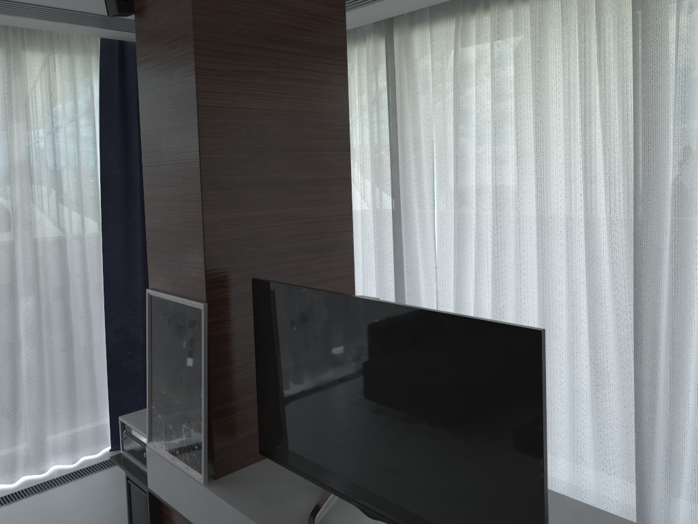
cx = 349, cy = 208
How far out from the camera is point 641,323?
101 inches

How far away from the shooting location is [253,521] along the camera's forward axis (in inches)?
81.4

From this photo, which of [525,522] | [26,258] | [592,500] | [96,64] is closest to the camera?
[525,522]

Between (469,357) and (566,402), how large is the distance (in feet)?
5.20

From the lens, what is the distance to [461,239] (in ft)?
10.6

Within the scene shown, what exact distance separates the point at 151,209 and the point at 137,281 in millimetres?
1379

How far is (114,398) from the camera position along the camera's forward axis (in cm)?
378

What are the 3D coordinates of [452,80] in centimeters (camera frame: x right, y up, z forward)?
(56, 69, 327)

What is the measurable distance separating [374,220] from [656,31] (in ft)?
5.99

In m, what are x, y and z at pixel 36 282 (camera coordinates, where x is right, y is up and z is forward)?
(-1.79, -0.42, 3.45)

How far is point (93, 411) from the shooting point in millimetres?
3693

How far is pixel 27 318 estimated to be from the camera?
3450 millimetres

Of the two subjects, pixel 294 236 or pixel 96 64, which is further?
pixel 96 64

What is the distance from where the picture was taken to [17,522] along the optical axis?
3014 millimetres

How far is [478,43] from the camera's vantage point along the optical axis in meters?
3.10

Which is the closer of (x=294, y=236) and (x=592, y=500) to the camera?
(x=294, y=236)

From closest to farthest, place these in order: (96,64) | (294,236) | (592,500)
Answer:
(294,236), (592,500), (96,64)

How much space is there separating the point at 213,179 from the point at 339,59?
2.84ft

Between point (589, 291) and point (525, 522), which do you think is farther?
point (589, 291)

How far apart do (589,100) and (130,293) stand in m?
2.89

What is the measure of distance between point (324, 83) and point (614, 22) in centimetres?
129

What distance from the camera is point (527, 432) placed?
150cm

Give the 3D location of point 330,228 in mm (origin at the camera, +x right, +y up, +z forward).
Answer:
(-86, -91, 2749)
